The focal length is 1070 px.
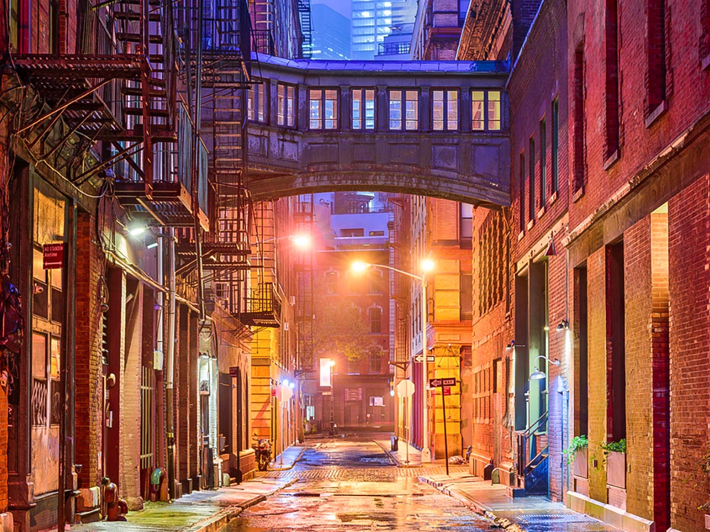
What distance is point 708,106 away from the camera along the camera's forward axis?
473 inches

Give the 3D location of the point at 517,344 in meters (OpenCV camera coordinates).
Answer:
(4.11, 2.00, 27.08)

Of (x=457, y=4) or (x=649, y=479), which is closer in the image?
(x=649, y=479)

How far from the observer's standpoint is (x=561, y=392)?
843 inches

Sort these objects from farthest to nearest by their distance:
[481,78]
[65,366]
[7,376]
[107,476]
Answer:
[481,78]
[107,476]
[65,366]
[7,376]

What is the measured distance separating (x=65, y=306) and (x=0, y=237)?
3.04 metres

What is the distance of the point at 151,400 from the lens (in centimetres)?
2159

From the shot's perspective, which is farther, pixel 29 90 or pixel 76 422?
pixel 76 422

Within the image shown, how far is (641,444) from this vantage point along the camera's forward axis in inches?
593

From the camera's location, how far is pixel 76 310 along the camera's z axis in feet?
54.0

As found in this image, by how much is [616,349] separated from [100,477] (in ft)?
28.4

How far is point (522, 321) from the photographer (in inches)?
1072

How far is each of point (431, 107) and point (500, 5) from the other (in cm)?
387

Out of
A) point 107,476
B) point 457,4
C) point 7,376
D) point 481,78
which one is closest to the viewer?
point 7,376

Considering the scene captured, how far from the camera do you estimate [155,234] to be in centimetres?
2067

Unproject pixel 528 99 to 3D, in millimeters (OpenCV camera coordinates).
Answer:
(4431, -4250, 27281)

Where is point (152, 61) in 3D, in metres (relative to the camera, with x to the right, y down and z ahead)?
(-2.57, -2.60, 13.58)

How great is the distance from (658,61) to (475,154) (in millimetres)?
15687

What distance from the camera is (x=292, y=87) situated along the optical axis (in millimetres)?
30641

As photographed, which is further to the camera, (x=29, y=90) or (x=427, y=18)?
(x=427, y=18)

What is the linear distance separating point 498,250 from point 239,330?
8.45 m

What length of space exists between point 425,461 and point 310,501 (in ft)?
62.7

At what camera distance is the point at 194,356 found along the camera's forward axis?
2577cm
